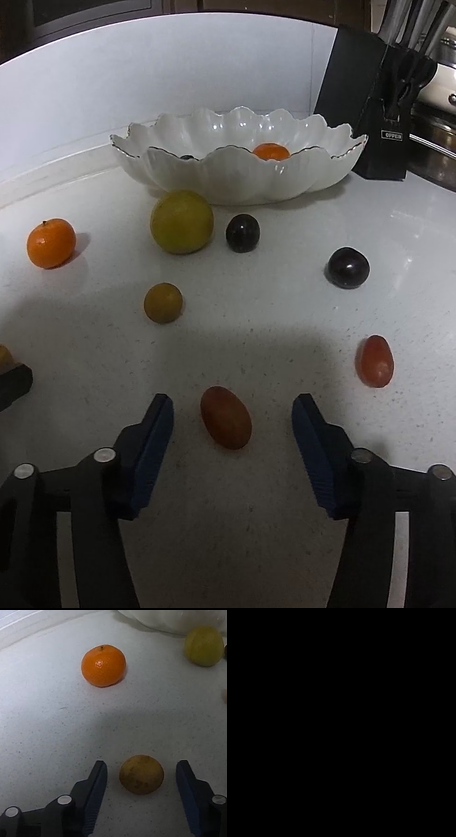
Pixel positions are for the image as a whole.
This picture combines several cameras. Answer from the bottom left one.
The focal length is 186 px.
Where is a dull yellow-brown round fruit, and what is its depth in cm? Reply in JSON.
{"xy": [141, 774], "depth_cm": 10.7}
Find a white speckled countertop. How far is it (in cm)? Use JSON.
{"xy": [29, 742], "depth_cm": 14.6}
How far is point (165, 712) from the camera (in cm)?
16.4
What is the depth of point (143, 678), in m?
0.195
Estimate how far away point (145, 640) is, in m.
0.251
